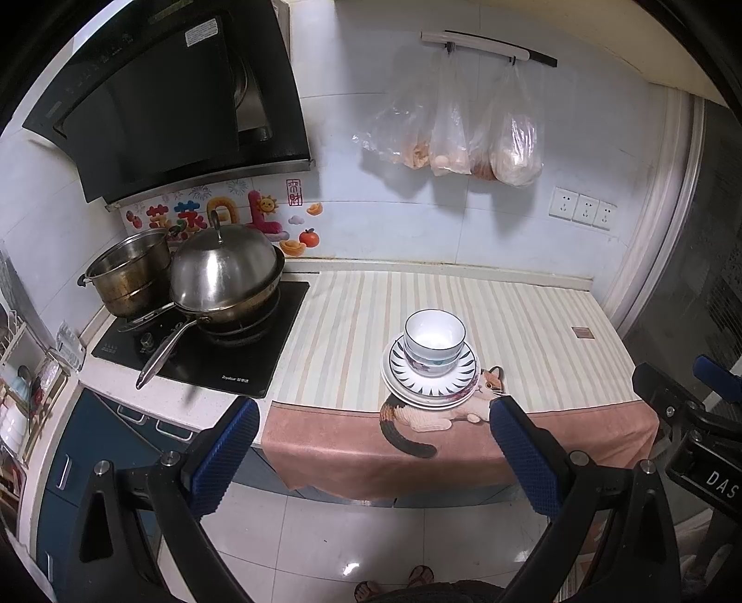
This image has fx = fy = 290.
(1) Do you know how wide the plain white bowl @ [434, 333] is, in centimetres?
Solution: 11 cm or so.
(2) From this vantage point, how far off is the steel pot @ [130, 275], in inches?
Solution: It's roughly 21 in from the lens.
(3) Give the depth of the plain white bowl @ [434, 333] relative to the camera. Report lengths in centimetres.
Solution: It's about 55 cm away.
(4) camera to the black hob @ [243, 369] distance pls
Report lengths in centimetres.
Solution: 58 cm.
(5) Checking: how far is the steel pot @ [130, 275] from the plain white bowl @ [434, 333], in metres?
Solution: Around 0.76 m.
